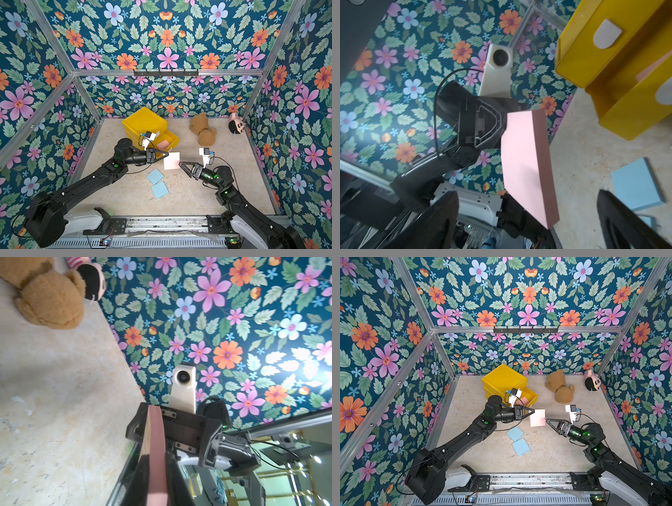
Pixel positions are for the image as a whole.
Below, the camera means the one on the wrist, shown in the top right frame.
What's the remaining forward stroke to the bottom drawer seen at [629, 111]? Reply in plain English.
Looks like 0.133 m.
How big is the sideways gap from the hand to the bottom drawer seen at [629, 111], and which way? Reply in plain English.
Just about 0.148 m to the right.
